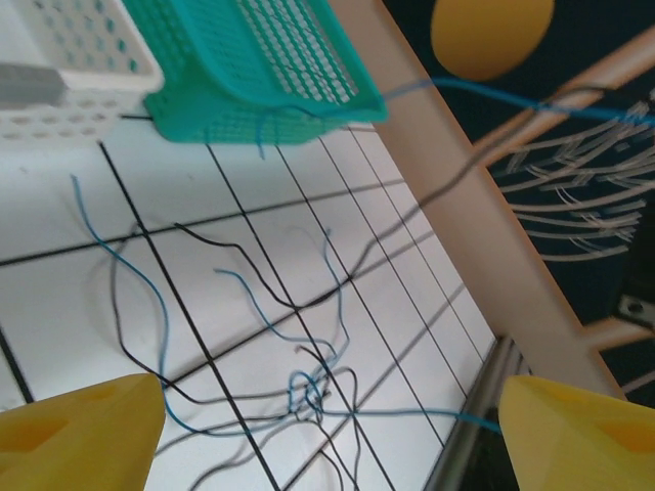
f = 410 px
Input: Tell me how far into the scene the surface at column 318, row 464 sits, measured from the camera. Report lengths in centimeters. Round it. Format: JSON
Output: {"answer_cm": 30}
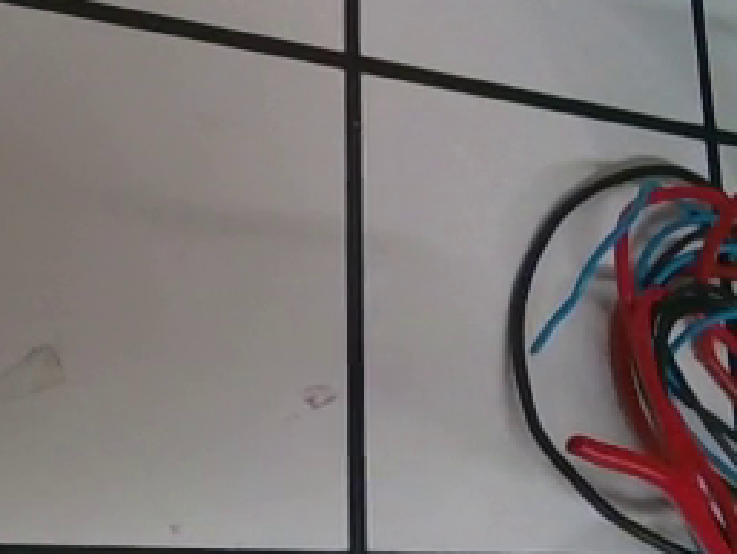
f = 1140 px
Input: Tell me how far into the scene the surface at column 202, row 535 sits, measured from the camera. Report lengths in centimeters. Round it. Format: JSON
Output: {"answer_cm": 20}
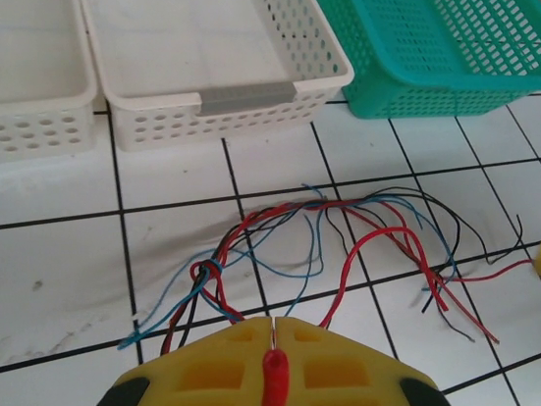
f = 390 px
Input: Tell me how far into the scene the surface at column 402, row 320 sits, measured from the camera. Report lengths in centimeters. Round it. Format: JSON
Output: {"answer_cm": 34}
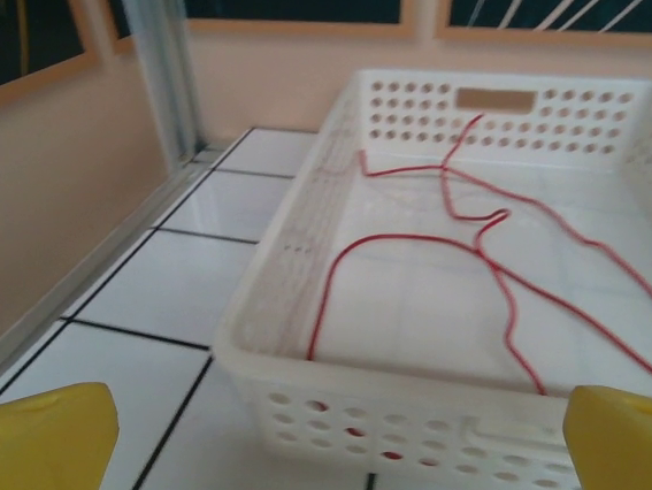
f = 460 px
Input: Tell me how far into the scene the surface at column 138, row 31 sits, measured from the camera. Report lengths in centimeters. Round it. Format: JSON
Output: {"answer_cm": 43}
